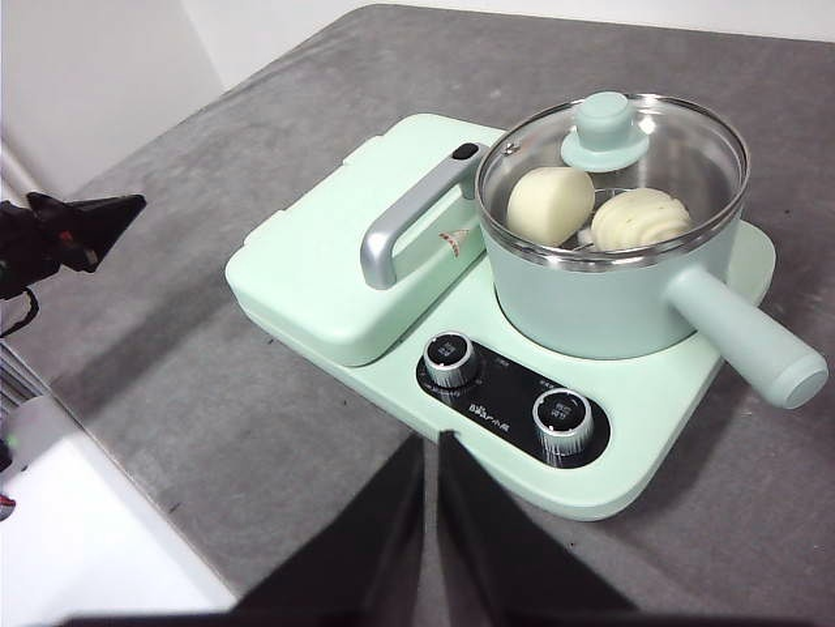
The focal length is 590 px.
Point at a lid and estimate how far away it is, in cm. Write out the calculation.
Pixel: (615, 157)
Endpoints: (476, 181), (746, 181)
Size in the image = 746 - 476 = 270 px
Actual size: about 15.5 cm
Distance = focal length * actual size / size in the image = 590 * 15.5 / 270 = 33.9 cm
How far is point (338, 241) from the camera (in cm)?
46.0
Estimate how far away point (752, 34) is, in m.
0.70
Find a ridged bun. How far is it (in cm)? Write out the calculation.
Pixel: (639, 220)
Endpoints: (591, 225), (686, 211)
Size in the image = sqrt((686 - 591)^2 + (225 - 211)^2) = 96 px
Actual size: about 5.6 cm
Distance = focal length * actual size / size in the image = 590 * 5.6 / 96 = 34.4 cm
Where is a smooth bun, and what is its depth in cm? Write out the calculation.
Pixel: (548, 204)
Endpoints: (511, 195), (590, 215)
Size in the image = sqrt((590 - 511)^2 + (215 - 195)^2) = 81 px
Actual size: about 5.6 cm
Distance = focal length * actual size / size in the image = 590 * 5.6 / 81 = 40.8 cm
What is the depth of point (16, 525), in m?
0.45
